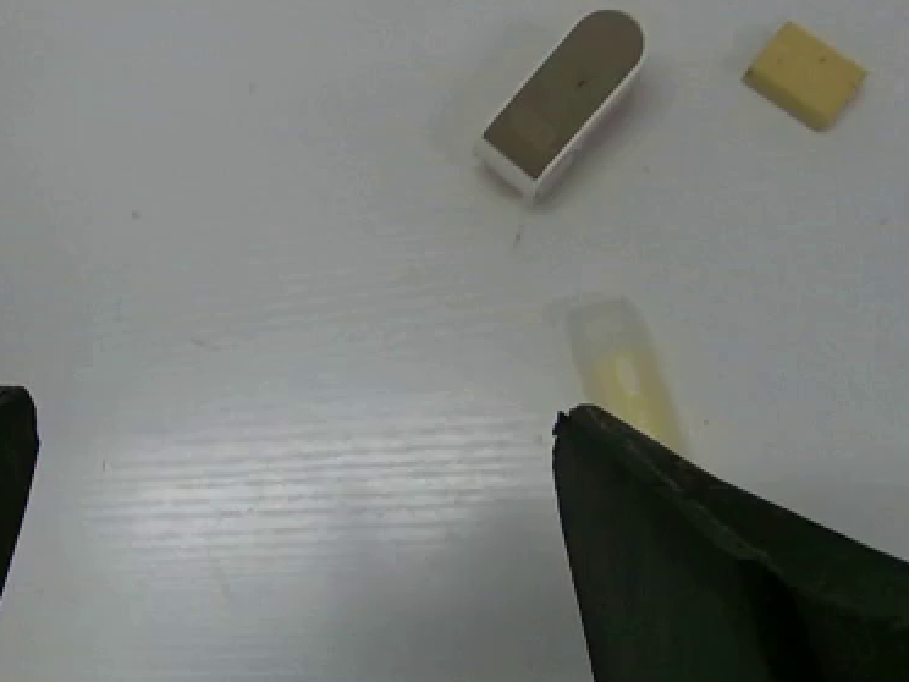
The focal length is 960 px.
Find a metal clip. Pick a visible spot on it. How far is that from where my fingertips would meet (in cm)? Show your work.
Where the fingertips would meet: pixel (288, 419), depth ≈ 14.9 cm
Metal clip: pixel (565, 99), depth ≈ 30.7 cm
Forward = object depth − fingertip depth = 30.7 − 14.9 = 15.8 cm
Right of the fingertips ≈ 8.2 cm
Down from the fingertips ≈ -8.5 cm
Distance = √(forward² + right² + down²) = √(15.8² + 8.2² + (-8.5)²) = 19.7 cm
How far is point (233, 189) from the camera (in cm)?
35.6
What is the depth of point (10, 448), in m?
0.142
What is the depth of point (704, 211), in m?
0.327
